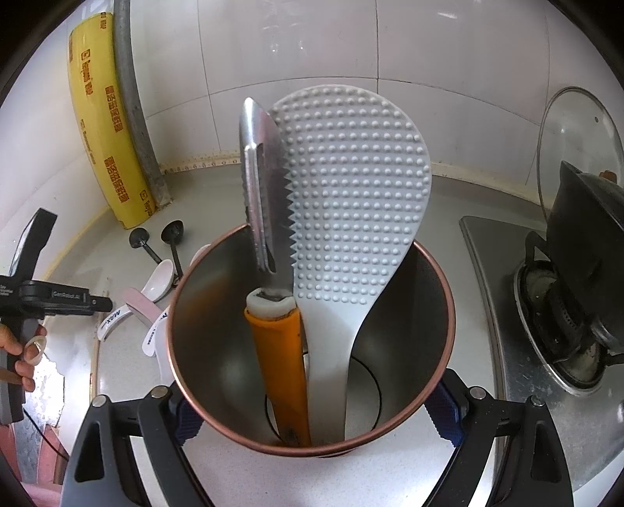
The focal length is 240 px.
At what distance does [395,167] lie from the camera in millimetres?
67

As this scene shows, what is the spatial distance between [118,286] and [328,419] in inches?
13.25

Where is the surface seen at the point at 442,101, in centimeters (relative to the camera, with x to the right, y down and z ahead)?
(19.5, -26.2, 25.6)

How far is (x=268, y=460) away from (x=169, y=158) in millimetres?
587

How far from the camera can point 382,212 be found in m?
0.076

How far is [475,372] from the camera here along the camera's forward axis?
16.7cm

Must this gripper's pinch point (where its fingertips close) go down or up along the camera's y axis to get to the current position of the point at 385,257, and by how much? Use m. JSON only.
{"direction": "up", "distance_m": 0.042}

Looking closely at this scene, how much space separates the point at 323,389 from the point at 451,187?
0.383 m

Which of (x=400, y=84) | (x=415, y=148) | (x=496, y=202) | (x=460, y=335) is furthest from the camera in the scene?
(x=496, y=202)

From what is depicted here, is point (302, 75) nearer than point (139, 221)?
Yes

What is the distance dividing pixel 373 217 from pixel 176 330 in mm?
76

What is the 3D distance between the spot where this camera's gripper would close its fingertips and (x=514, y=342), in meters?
0.200

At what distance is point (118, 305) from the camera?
0.241 metres

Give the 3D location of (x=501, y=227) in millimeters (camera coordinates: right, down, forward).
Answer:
(291, -71, 285)

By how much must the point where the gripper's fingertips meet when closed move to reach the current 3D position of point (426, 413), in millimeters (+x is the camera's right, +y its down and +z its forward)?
(87, 73, 21)

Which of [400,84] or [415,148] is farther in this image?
[400,84]

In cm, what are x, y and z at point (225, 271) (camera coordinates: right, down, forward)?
(-3.7, -0.1, 9.5)

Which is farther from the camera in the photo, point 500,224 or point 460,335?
point 500,224

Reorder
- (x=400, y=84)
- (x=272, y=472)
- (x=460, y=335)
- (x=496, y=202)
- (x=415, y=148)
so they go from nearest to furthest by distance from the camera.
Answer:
(x=415, y=148) → (x=272, y=472) → (x=460, y=335) → (x=400, y=84) → (x=496, y=202)

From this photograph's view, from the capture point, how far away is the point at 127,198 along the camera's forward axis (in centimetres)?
32.9

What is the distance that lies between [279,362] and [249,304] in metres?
0.028

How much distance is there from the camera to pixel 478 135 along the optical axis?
273 mm

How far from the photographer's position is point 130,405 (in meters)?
0.062

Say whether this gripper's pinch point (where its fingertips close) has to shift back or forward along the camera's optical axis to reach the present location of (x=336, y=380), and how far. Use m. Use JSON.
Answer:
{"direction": "back", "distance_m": 0.030}

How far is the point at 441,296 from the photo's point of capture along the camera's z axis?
75 mm

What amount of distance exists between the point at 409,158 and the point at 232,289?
8.6 cm

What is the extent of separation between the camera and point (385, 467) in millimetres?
126
